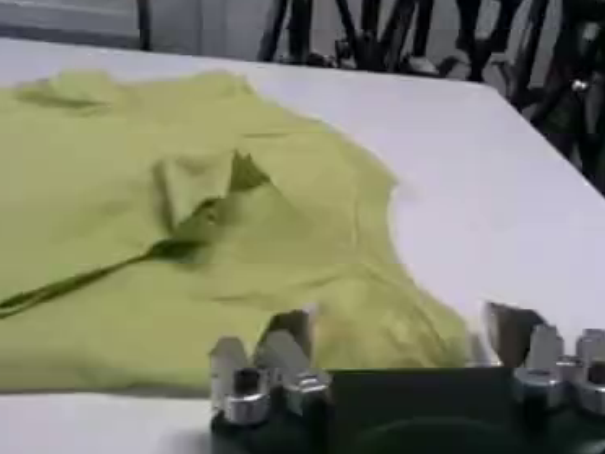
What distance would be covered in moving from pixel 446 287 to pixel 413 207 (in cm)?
8.2

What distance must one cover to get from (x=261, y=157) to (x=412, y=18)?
0.879 meters

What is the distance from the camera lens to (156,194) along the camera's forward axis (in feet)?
1.012

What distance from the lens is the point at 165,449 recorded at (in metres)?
0.188

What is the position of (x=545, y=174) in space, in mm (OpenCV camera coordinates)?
(188, -40, 392)

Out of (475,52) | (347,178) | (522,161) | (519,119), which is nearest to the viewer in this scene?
(347,178)

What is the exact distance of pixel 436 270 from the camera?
279mm

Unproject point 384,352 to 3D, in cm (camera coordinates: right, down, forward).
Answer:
(3.5, 5.3, 22.9)

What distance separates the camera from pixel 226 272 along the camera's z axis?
0.885 ft

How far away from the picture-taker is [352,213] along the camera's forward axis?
1.054 feet

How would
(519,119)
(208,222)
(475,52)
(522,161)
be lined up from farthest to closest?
(475,52) → (519,119) → (522,161) → (208,222)

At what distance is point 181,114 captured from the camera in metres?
0.442

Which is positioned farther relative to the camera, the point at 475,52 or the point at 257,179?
the point at 475,52

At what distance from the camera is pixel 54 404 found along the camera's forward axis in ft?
0.670

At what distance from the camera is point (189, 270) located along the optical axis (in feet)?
0.888

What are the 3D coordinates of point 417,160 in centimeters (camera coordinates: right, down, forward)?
(8.7, -5.0, 39.9)

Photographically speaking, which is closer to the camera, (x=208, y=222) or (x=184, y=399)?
(x=184, y=399)

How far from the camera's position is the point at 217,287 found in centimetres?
26.0

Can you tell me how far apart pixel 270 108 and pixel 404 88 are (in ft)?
0.536

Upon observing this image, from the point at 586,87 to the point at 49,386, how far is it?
110.6cm

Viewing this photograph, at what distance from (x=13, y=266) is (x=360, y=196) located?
7.25 inches

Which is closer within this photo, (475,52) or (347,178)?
(347,178)
